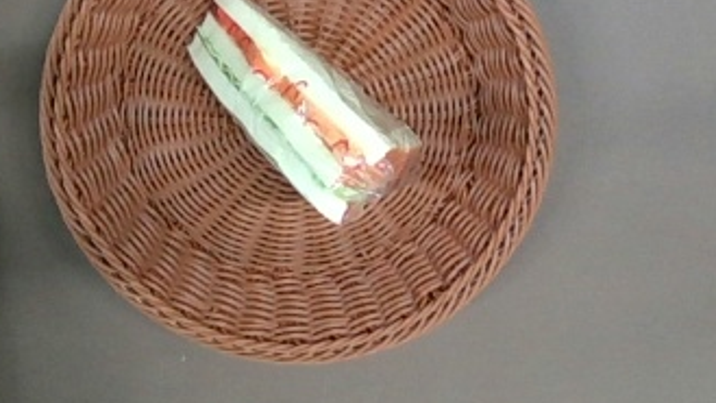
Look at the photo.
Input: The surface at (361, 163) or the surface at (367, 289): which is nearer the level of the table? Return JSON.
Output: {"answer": "surface at (367, 289)"}
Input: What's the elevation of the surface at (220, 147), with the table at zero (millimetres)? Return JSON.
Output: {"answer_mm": 18}
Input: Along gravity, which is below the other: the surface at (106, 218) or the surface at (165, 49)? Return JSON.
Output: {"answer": "surface at (165, 49)"}
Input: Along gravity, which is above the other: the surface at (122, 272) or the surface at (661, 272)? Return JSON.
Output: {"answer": "surface at (122, 272)"}
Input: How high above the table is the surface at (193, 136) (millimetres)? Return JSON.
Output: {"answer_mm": 18}
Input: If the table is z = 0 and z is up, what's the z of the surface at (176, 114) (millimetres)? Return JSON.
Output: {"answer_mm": 18}
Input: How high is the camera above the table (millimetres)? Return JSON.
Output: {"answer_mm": 518}
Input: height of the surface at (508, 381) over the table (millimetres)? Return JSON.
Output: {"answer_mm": 0}
